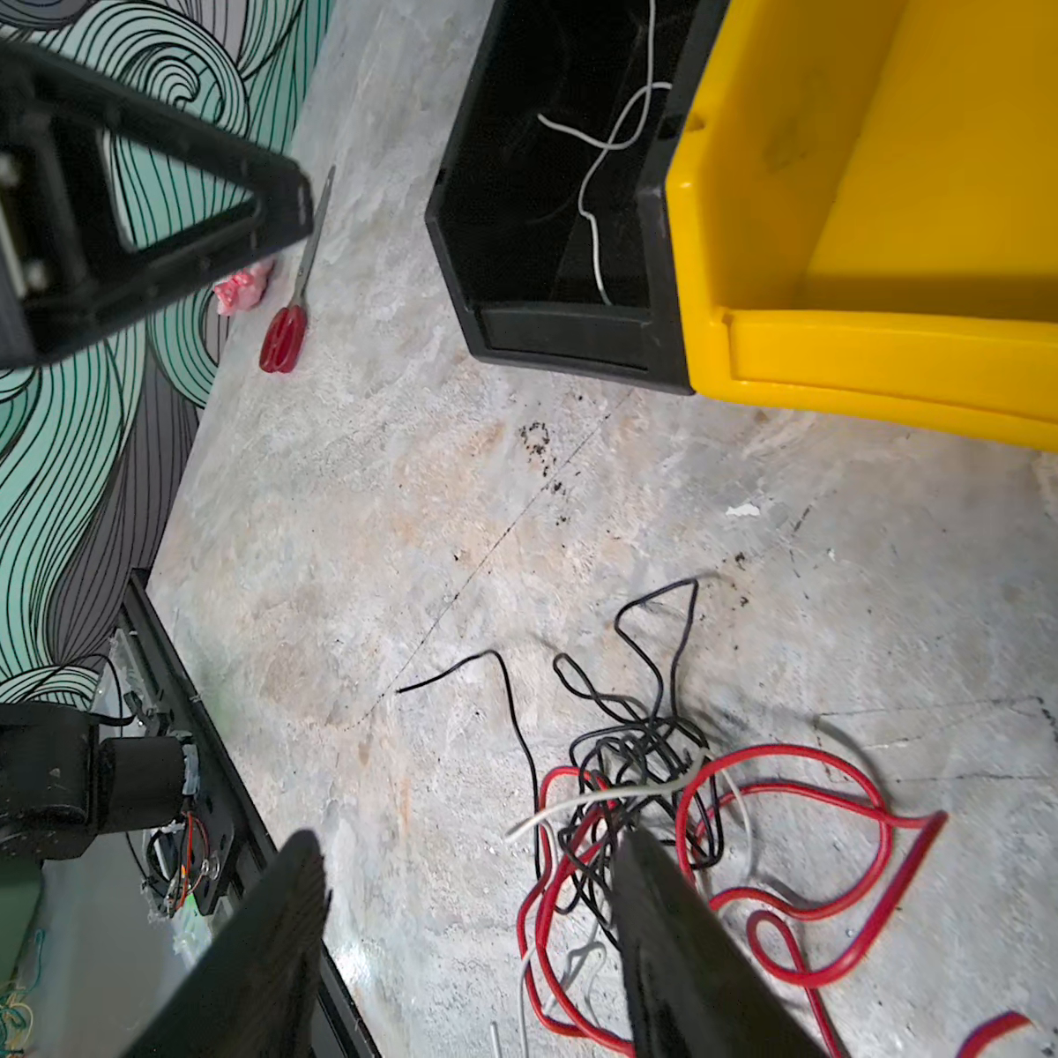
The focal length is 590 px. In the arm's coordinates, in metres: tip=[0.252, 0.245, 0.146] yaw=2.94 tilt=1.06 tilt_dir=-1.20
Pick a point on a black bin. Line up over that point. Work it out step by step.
Black bin: pixel (561, 60)
Spot straight below the gripper: (768, 807)
Error right in the picture ≈ -0.018 m
Error up in the picture ≈ 0.290 m
Picture right, in the arm's axes = (cos(yaw), sin(yaw)) = (cos(2.94), sin(2.94)) = (-0.980, 0.200)
Picture up, in the arm's axes = (-sin(yaw), cos(yaw)) = (-0.200, -0.980)
Move = error right × picture right + error up × picture up = -0.018 × (-0.980, 0.200) + 0.290 × (-0.200, -0.980) = (-0.040, -0.288) m
Goal = tip + move = (0.252, 0.245) + (-0.040, -0.288) = (0.212, -0.043) m
Length of the move = √((-0.040)² + (-0.288)²) = 0.291 m
Lined up to begin with (within 0.02 m)? 0.291 ≥ 0.02, so no
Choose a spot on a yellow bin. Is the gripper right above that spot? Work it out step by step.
Yellow bin: pixel (979, 192)
Spot straight below the gripper: (768, 807)
Error right in the picture ≈ 0.094 m
Error up in the picture ≈ 0.163 m
Picture right, in the arm's axes = (cos(yaw), sin(yaw)) = (cos(2.94), sin(2.94)) = (-0.980, 0.200)
Picture up, in the arm's axes = (-sin(yaw), cos(yaw)) = (-0.200, -0.980)
Move = error right × picture right + error up × picture up = 0.094 × (-0.980, 0.200) + 0.163 × (-0.200, -0.980) = (-0.125, -0.141) m
Goal = tip + move = (0.252, 0.245) + (-0.125, -0.141) = (0.127, 0.104) m
Length of the move = √((-0.125)² + (-0.141)²) = 0.188 m
Lined up (within 0.02 m)? 0.188 ≥ 0.02, so no
